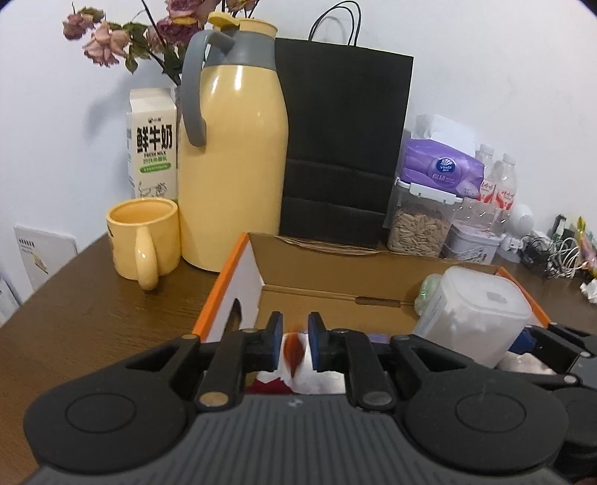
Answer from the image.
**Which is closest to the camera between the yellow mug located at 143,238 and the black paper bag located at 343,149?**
The yellow mug

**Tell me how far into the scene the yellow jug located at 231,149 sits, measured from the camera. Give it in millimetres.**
Approx. 276 millimetres

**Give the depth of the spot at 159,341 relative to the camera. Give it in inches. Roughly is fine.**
Approx. 9 inches

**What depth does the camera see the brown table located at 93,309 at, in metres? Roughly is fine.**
Approx. 0.24 metres

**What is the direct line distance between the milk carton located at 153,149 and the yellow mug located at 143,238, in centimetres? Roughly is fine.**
Approx. 18 centimetres

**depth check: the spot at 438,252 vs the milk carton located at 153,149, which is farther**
The spot at 438,252

